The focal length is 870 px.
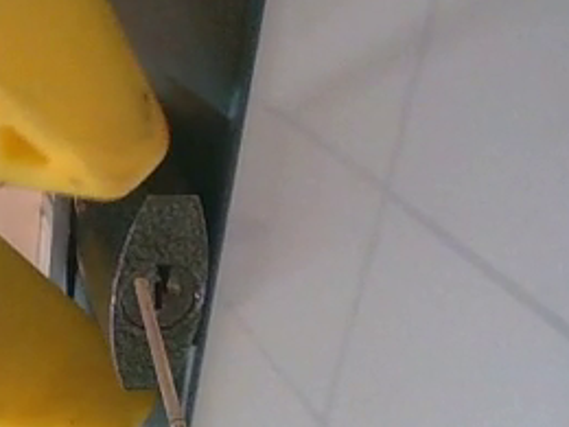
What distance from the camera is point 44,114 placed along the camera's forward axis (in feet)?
0.311

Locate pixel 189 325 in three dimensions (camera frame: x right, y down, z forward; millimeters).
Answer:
(-14, 16, 123)

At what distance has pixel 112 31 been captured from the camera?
0.107 metres

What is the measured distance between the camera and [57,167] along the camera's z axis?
98 millimetres

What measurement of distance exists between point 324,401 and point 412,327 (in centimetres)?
1.9

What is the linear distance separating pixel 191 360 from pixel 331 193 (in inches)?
1.25

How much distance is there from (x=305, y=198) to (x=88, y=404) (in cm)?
5.1

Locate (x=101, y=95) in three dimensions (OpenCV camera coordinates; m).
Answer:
(-0.022, -0.014, 0.102)

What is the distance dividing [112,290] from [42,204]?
73.3cm

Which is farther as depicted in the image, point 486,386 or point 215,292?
point 486,386

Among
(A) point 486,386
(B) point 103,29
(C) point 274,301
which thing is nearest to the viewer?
(B) point 103,29

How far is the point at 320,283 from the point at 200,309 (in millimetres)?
19

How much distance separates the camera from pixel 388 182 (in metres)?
0.127

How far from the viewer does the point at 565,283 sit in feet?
0.517

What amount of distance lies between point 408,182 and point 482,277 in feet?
0.087

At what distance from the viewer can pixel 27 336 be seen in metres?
0.149

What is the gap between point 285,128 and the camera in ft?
0.379

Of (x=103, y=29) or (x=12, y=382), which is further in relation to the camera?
(x=12, y=382)

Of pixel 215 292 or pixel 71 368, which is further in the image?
pixel 71 368

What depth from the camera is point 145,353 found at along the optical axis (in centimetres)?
13.3

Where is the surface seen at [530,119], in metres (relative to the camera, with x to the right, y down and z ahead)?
(0.038, -0.015, 0.139)

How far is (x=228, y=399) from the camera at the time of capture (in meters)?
0.133

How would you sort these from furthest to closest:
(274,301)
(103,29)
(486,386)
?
(486,386) > (274,301) > (103,29)
